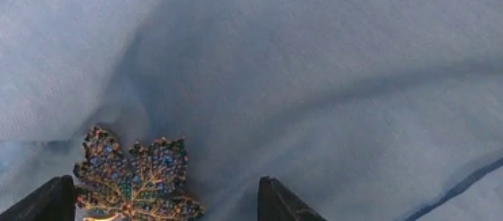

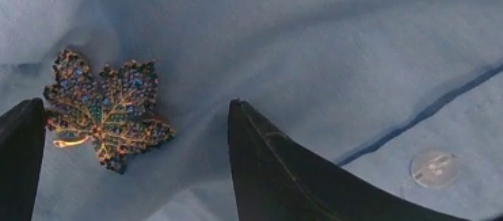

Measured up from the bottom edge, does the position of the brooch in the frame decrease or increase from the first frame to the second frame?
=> increase
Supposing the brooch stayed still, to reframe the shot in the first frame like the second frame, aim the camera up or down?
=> down
